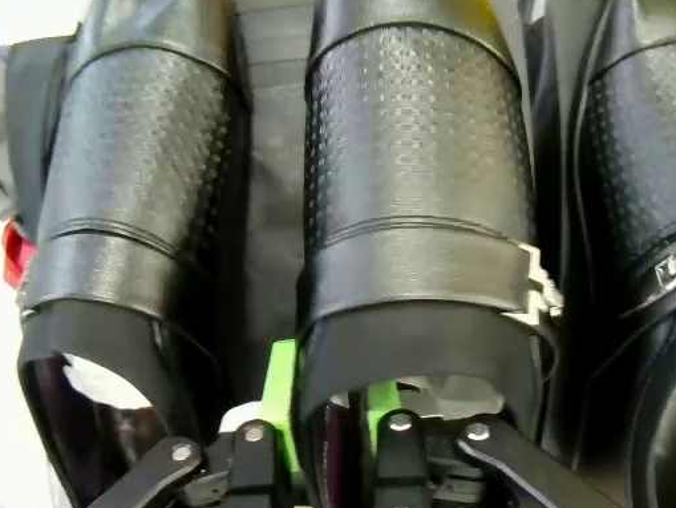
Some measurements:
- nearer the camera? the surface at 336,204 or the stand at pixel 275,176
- I'd say the surface at 336,204.
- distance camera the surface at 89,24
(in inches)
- That's 7 in.
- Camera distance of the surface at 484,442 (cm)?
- Maybe 9 cm.
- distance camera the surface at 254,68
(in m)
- The depth is 0.20 m.
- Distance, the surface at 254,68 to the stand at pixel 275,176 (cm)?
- 5 cm
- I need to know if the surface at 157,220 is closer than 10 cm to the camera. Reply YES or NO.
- NO
